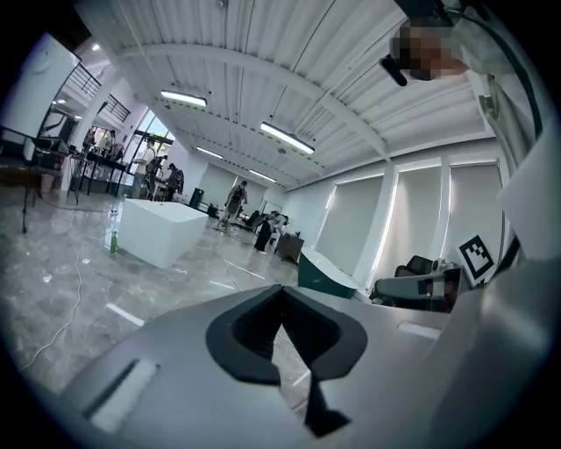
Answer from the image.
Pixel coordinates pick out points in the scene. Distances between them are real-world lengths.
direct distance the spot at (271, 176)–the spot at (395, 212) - 4.5 m
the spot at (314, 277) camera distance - 1.9 m
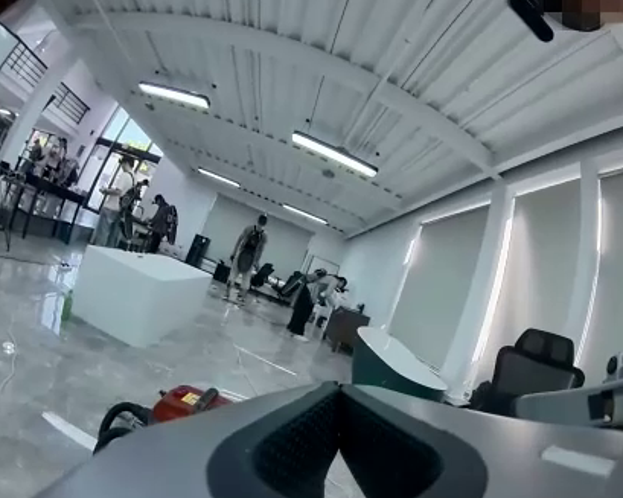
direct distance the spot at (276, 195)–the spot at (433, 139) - 3.7 m
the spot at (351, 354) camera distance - 3.8 m
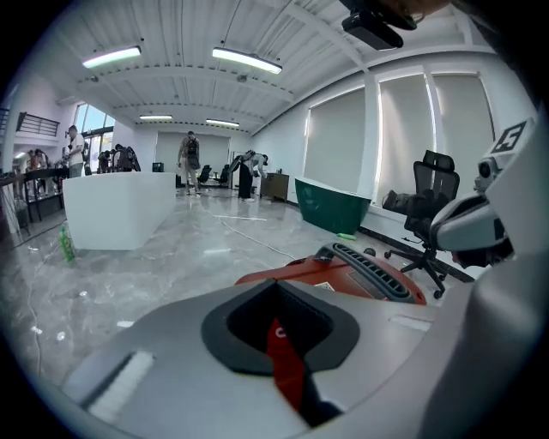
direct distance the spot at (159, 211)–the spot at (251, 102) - 4.0 m
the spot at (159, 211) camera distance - 1.2 m
